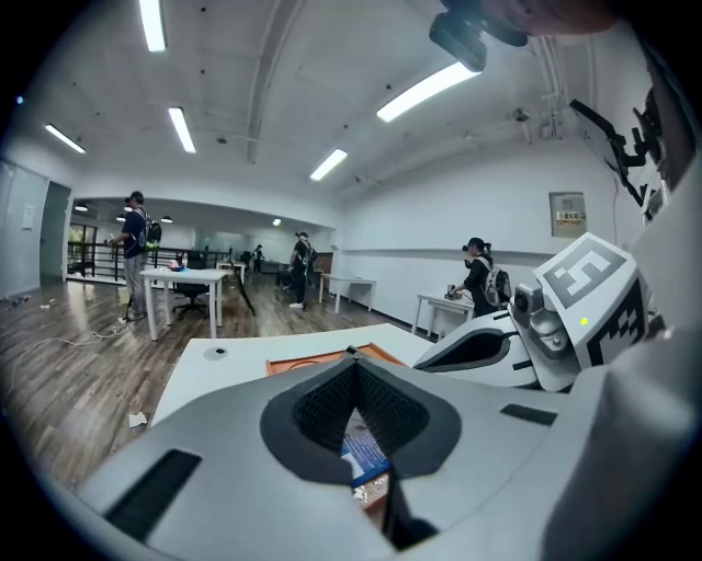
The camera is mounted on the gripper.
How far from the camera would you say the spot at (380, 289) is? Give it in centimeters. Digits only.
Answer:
375.0
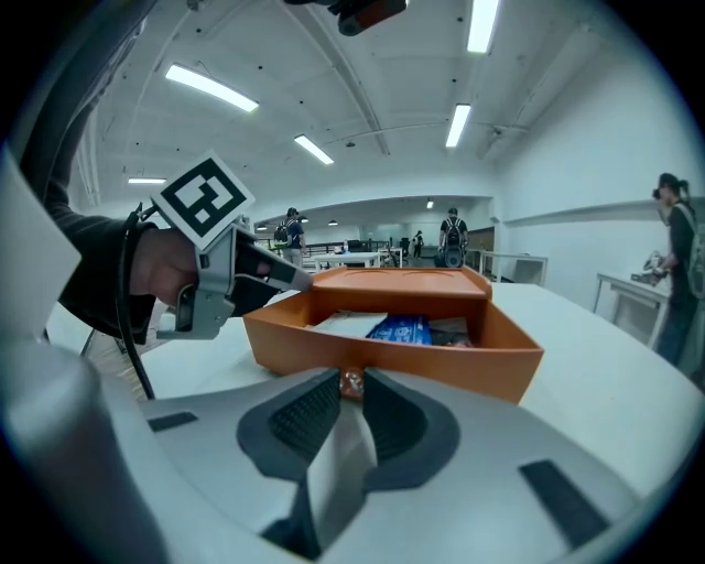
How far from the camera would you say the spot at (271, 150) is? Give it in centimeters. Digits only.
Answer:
330.6
